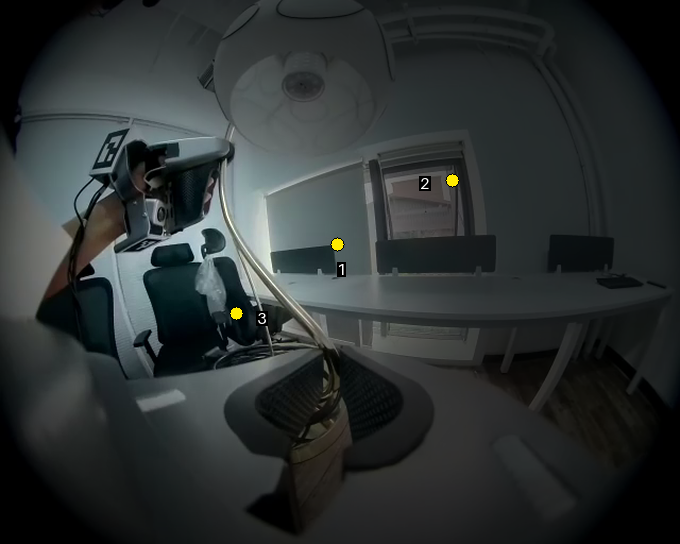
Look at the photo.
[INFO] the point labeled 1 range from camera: 1552mm
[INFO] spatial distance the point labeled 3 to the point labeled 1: 1086mm
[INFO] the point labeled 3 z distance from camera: 1134mm
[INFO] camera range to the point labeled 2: 1151mm
